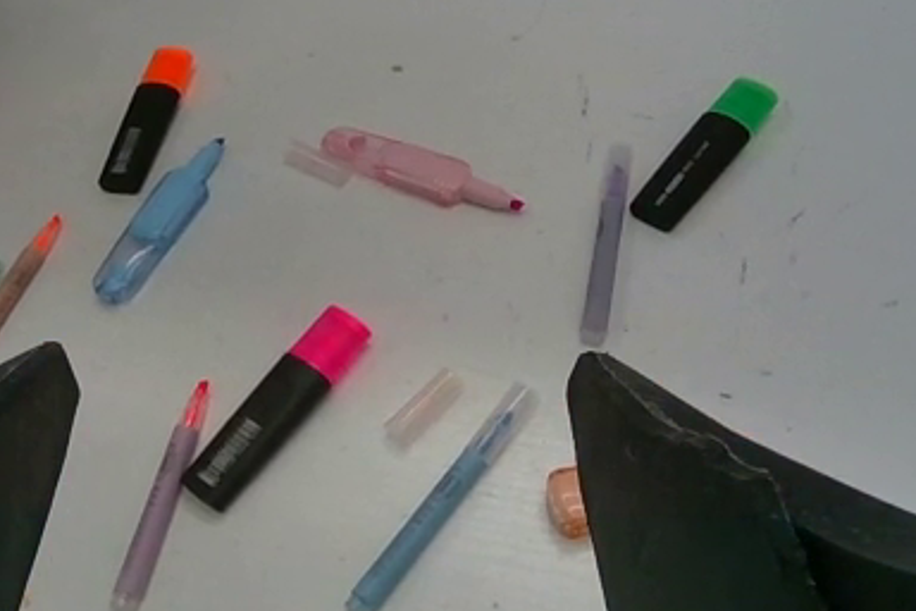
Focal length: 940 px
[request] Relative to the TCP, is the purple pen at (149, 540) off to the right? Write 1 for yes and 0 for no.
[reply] 0
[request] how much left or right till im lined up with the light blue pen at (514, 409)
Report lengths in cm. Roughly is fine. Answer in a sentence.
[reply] Lining my fingers up with the light blue pen at (514, 409) takes a sideways move of 7 cm to the right.
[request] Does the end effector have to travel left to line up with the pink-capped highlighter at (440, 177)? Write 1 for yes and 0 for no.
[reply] 0
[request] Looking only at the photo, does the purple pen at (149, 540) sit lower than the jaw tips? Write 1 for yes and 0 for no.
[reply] 1.
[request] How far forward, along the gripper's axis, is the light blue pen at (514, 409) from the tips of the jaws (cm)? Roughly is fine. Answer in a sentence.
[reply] The approach-axis offset between the TCP and the light blue pen at (514, 409) is 13 cm.
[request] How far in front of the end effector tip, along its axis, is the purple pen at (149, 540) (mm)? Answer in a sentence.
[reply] Measured along the approach axis, the fingertips are short of the purple pen at (149, 540) by 75 mm.
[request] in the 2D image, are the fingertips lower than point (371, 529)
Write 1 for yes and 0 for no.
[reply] 0.
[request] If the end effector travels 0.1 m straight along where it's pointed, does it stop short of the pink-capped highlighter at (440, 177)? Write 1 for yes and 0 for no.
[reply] 1
